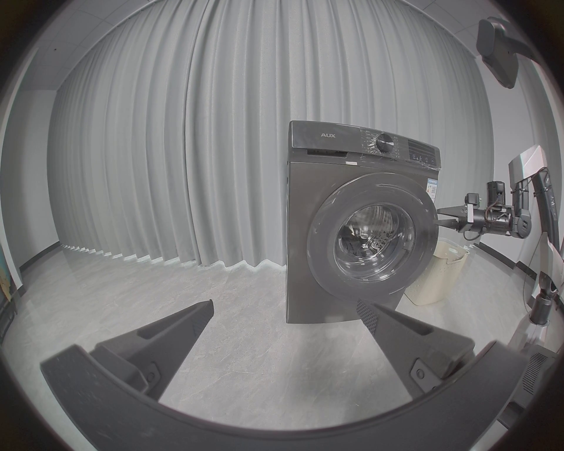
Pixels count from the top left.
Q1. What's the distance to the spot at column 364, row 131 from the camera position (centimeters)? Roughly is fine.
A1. 39 centimeters

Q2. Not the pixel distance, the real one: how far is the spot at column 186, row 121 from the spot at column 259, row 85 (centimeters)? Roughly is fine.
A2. 52 centimeters

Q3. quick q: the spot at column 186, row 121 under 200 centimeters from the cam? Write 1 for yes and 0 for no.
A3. 1

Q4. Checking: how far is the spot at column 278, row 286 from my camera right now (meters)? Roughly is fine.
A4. 0.94 meters

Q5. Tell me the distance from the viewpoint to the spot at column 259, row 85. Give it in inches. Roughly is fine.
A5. 30 inches

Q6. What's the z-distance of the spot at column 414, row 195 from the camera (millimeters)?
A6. 442 millimeters

